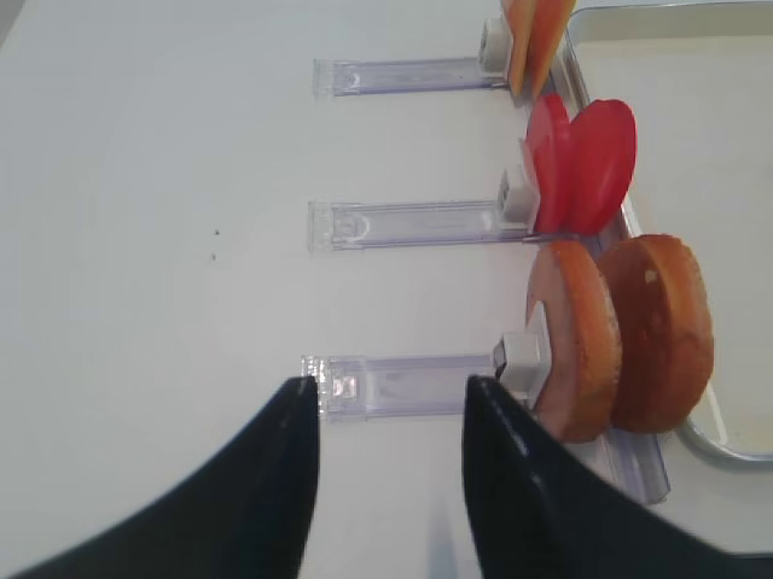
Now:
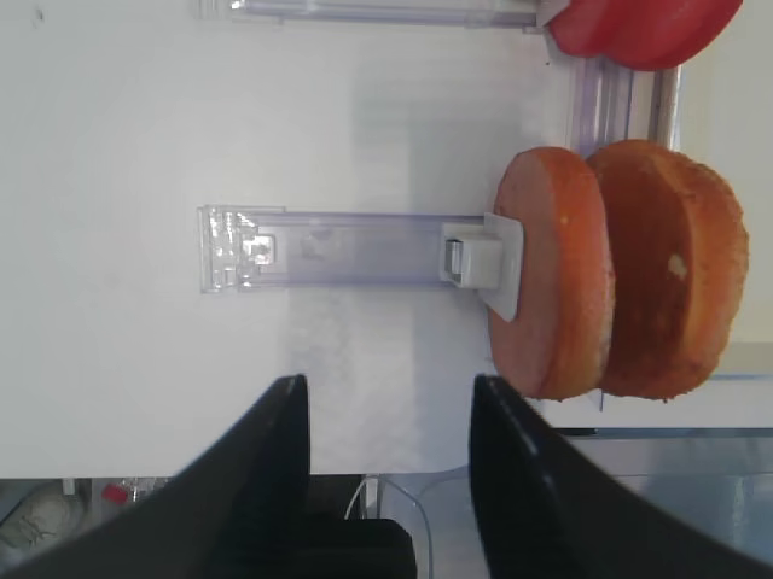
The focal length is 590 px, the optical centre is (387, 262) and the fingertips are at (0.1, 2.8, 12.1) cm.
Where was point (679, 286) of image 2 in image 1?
[656, 285]
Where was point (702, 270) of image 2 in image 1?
[665, 266]
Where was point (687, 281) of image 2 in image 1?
[659, 277]
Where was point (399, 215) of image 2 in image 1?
[452, 357]
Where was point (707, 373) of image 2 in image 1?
[708, 348]
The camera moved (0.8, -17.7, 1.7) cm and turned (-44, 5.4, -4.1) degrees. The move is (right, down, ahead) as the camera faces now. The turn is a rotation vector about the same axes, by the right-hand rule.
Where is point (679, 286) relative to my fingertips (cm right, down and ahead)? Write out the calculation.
Same point in image 1: (656, 285)
Lens distortion: small
Without the rotation = (656, 285) rotated by (44, -5.4, 4.1) degrees = (677, -225)
Shift in y = -225 - 286 = -511 px
Pixels from centre = -225 - 262 = -487 px
Depth = (focal length × move down - pixels from centre × move ahead) / shift = (590 × (-17.7) - (-487) × 1.7) / (-511) = (-10443 - (-827.9)) / (-511) = -9615.1 / (-511) = 18.8 cm
Right of the camera ≈ 9.1 cm
Down from the camera ≈ 0.8 cm
Offset = (right, down, depth) - fingertips = (9.1, 0.8, 18.8) - (0.1, 2.8, 12.1) = (9.0, -2.0, 6.7) cm
Would the fingertips close on that exact spot? no
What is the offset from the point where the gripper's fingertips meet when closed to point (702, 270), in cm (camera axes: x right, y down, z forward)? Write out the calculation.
Same point in image 1: (665, 266)
Lens distortion: small
Without the rotation = (665, 266) rotated by (44, -5.4, 4.1) degrees = (699, -255)
Shift in y = -255 - 270 = -525 px
Pixels from centre = -255 - 262 = -517 px
Depth = (focal length × move down - pixels from centre × move ahead) / shift = (590 × (-17.7) - (-517) × 1.7) / (-525) = (-10443 - (-878.9)) / (-525) = -9564.1 / (-525) = 18.2 cm
Right of the camera ≈ 9.6 cm
Down from the camera ≈ 0.3 cm
Offset = (right, down, depth) - fingertips = (9.6, 0.3, 18.2) - (0.1, 2.8, 12.1) = (9.5, -2.5, 6.1) cm
Would the fingertips close on that exact spot? no
